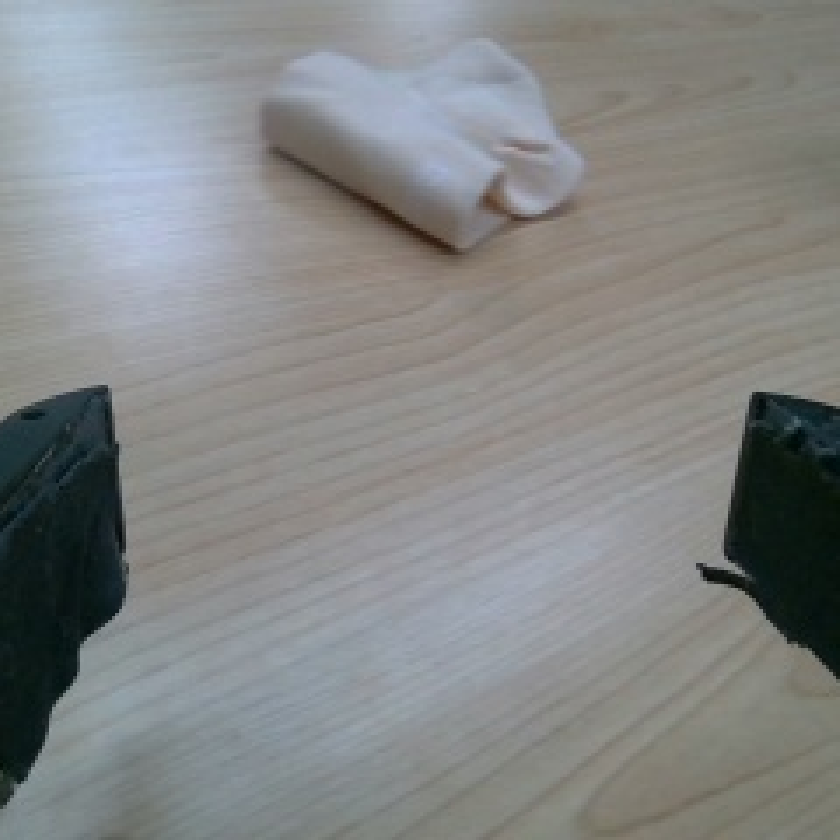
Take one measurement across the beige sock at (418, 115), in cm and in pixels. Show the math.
Real size ≈ 9.5 cm
Edges: (314, 57), (565, 197)
Apparent size = √((565 − 314)² + (197 − 57)²) = 287 px
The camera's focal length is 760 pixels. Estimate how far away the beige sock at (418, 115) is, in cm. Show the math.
Depth = focal length × real size ÷ apparent size = 760 × 9.5 ÷ 287 = 25.2 cm
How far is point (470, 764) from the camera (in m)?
0.14
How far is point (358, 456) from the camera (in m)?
0.18
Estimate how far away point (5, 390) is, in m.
0.17
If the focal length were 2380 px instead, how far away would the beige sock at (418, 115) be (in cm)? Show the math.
Depth = focal length × real size ÷ apparent size = 2380 × 9.5 ÷ 287 = 78.8 cm
